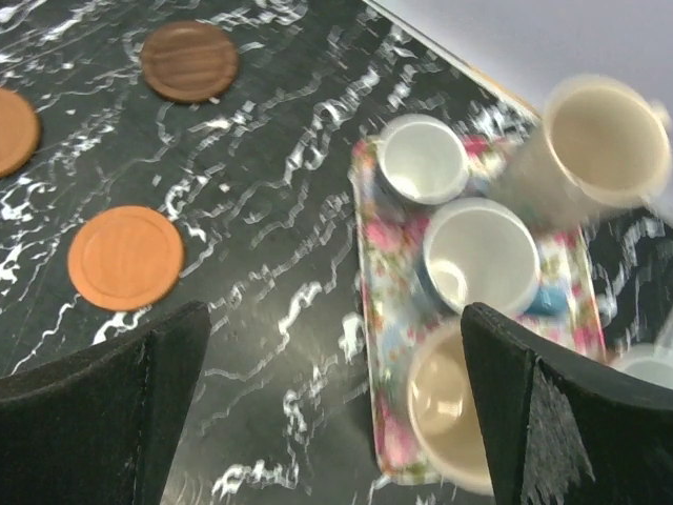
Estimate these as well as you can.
Could you work out the 3D offset from the gripper's fingertips to the beige cup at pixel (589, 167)? Three numbers please, in mm, along the camera axes: x right, y down, z forward.
(193, -89, 211)
